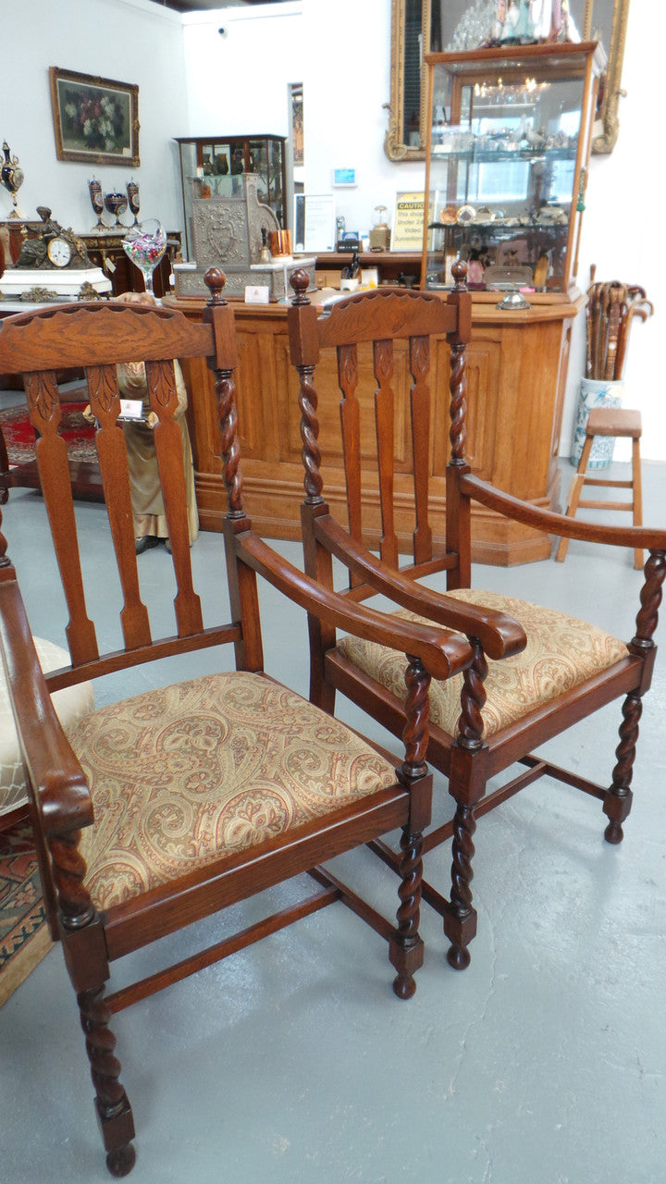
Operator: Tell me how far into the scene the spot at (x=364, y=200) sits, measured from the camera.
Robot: Approximately 4.60 meters
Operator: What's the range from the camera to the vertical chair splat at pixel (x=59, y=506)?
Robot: Approximately 1.74 meters
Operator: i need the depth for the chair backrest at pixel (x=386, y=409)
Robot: Approximately 2.01 meters
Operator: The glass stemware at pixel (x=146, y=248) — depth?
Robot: Approximately 3.53 meters
